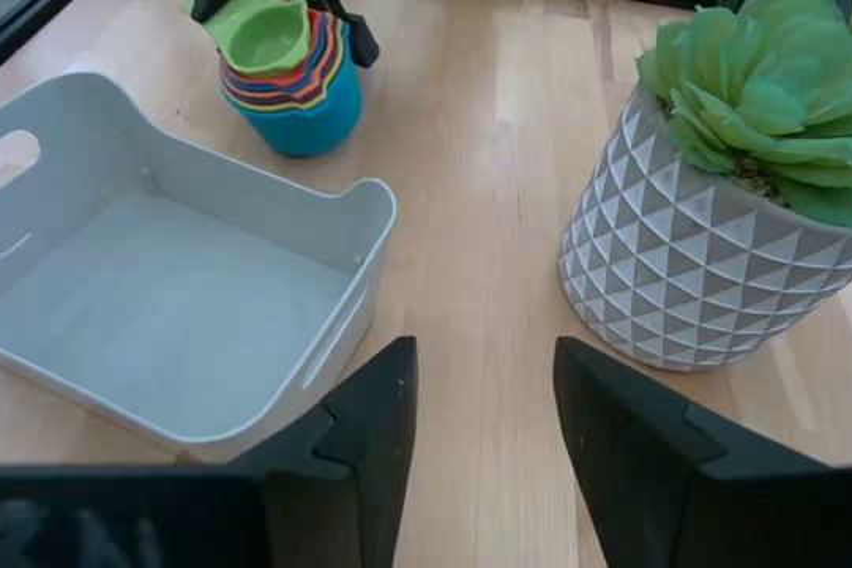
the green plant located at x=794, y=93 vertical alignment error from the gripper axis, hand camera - 2.2 in up
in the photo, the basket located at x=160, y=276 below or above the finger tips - above
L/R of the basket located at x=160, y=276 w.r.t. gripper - left
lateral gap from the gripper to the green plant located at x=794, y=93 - 4.7 in right
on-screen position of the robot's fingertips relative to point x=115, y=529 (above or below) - above
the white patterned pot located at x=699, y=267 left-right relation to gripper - right
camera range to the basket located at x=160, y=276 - 11.1 in
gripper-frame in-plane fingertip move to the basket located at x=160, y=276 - 6.6 in left; 1.6 in down
